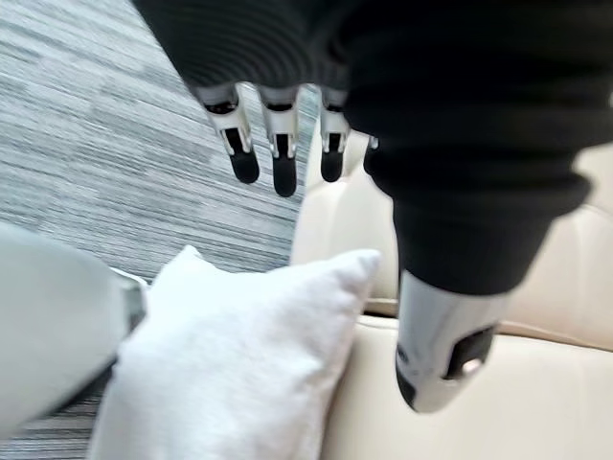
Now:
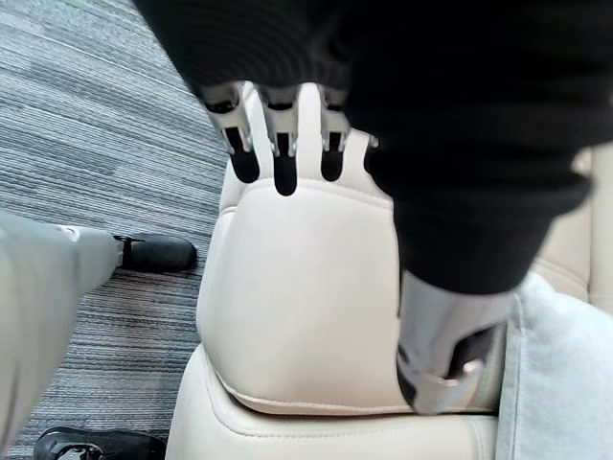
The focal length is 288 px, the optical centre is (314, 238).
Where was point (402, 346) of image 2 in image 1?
on the gripper
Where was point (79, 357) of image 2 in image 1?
hidden
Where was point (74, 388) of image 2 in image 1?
hidden
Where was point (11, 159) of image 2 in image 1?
[127, 144]
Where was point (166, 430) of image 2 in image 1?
hidden
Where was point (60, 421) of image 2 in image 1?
hidden
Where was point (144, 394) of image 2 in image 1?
hidden
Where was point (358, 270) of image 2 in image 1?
hidden
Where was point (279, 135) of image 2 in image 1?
on the gripper
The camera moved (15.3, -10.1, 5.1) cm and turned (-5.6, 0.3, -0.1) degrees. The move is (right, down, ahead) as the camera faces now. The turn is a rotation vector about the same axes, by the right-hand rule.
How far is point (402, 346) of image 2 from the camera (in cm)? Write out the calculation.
In image 1: it moves with the camera, so can't triangulate
Estimated depth: about 8.0 cm
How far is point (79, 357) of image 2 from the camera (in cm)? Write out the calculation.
In image 1: hidden, so can't triangulate
Estimated depth: about 50.3 cm
